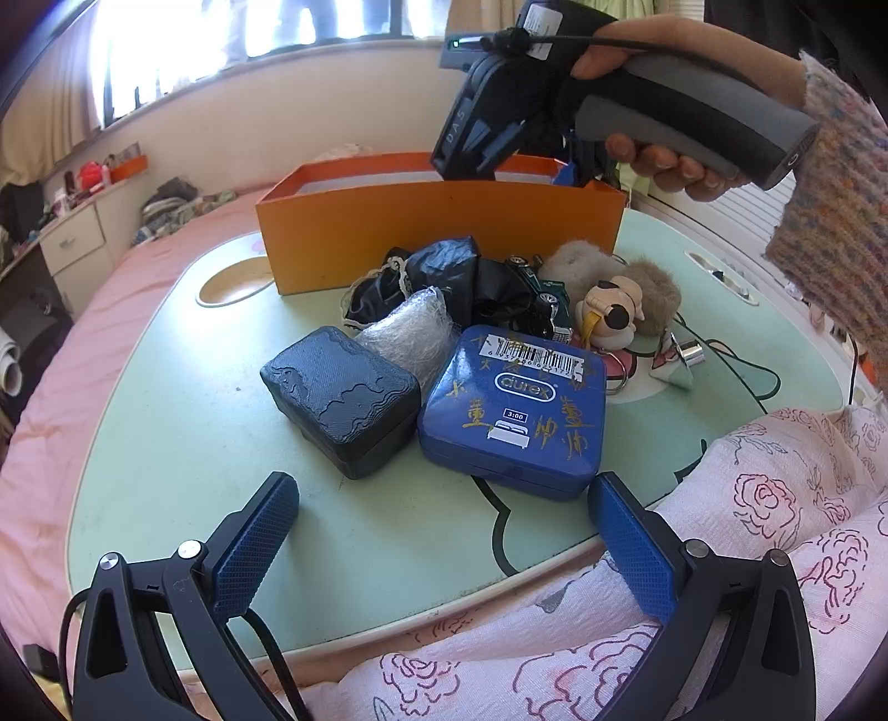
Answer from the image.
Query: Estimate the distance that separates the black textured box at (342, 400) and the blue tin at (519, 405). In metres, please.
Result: That's roughly 0.060 metres.
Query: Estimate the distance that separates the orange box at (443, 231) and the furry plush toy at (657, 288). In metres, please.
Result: That's roughly 0.130 metres.
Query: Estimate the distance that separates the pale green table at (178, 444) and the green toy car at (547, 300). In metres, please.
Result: That's roughly 0.192 metres.
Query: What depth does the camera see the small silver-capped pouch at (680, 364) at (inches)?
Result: 5.6 inches from the camera.
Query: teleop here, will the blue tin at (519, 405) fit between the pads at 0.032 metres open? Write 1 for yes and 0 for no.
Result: 0
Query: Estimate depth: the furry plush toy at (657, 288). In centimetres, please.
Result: Roughly 16.4 centimetres.
